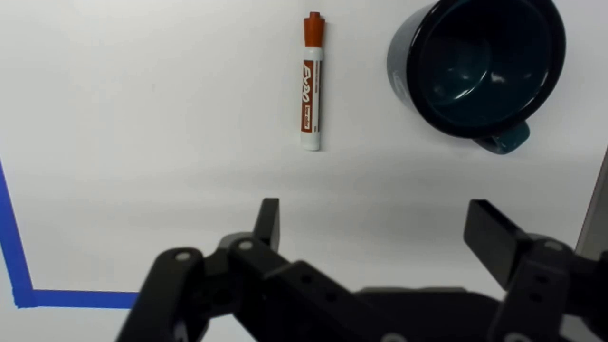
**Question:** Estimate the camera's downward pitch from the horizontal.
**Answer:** approx. 71 deg

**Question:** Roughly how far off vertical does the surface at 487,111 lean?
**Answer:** approx. 6 deg

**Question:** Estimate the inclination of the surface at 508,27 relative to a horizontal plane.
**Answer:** approx. 86 deg

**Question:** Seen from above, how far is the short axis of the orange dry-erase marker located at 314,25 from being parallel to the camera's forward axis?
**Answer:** approx. 89 deg

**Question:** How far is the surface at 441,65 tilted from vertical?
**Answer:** approx. 85 deg

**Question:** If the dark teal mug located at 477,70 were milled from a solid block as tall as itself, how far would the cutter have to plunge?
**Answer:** approx. 7.8 centimetres

